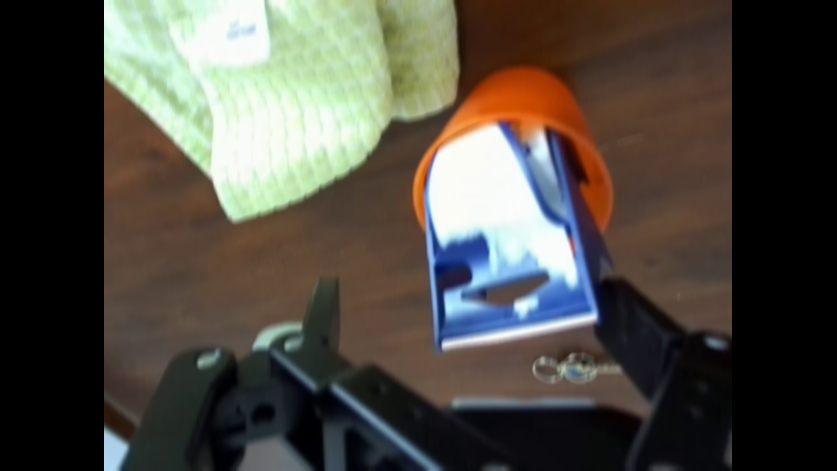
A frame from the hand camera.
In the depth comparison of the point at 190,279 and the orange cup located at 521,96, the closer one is the orange cup located at 521,96.
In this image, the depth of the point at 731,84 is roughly 9.1 inches.
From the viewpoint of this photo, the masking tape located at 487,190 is 6.7 inches away.
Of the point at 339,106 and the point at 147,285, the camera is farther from the point at 147,285.
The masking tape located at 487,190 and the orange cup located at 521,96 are 1.9 inches apart.
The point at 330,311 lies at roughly 5.1 inches from the camera.
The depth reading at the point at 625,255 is 11.9 inches.
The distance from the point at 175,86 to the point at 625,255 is 11.3 inches.
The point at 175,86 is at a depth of 10.7 inches.
